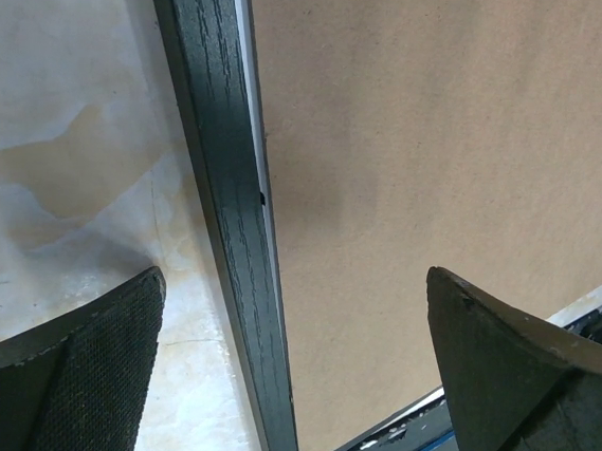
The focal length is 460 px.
Need the closer of point x=244, y=118 and point x=216, y=13 to the camera.
point x=216, y=13
Need the closer of point x=526, y=368 and point x=157, y=296 to the camera.
point x=526, y=368
Need the closer of point x=19, y=372 and point x=112, y=282 to the camera.
point x=19, y=372
